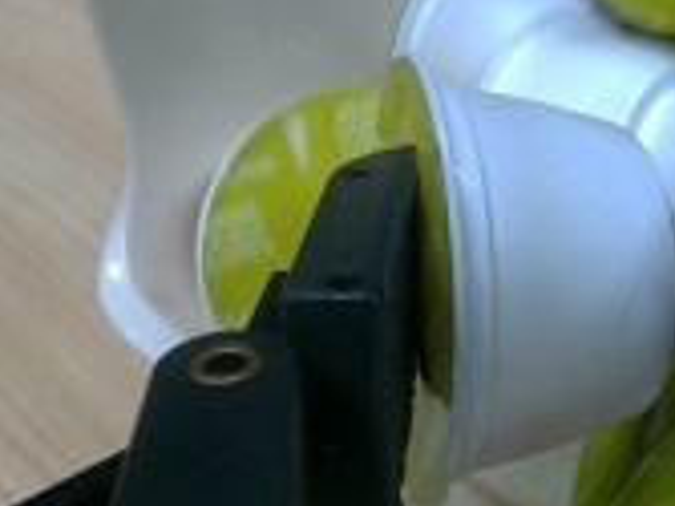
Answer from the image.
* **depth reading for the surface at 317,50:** 15.9 centimeters
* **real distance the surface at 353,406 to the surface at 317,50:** 9.8 centimeters
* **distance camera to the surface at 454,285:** 8.4 centimeters
